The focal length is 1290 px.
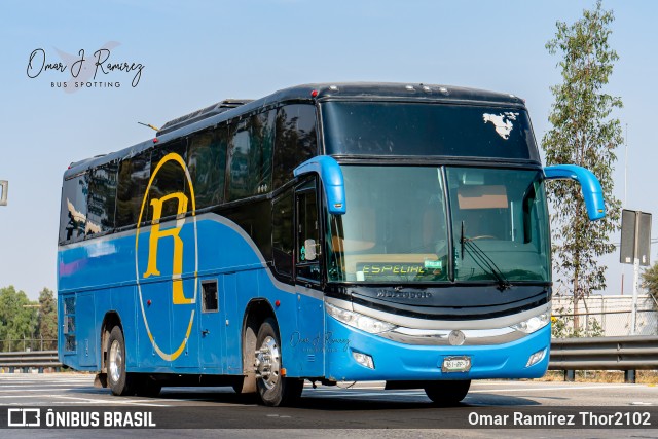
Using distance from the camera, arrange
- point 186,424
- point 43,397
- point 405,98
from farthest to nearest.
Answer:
point 43,397 → point 405,98 → point 186,424

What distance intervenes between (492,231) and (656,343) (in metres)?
7.19

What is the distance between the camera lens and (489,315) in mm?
14273

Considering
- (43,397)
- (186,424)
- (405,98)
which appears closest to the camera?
(186,424)

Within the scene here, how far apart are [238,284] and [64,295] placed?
8.32 metres

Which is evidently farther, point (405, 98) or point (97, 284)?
point (97, 284)

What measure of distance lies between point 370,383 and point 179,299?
6.04 m

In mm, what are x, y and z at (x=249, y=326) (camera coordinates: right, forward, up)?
(-1011, 16391, -1357)

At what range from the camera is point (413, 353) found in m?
14.0

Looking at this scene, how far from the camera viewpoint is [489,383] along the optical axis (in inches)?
894

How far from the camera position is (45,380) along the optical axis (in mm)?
28625

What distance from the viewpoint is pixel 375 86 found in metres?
15.1

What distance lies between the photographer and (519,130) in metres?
15.3

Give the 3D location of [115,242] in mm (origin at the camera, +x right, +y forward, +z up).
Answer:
(-3523, 21328, -374)

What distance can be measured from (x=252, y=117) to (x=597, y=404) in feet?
18.4

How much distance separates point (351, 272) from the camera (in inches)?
551

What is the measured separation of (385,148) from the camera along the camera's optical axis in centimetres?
1455

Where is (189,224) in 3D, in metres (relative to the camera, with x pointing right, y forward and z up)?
(-1.97, 18.22, -0.07)

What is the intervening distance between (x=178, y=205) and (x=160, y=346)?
225 centimetres

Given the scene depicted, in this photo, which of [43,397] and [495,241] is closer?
[495,241]

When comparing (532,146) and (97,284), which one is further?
(97,284)

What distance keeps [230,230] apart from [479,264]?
392 centimetres

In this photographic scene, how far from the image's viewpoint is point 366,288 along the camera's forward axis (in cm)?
1396
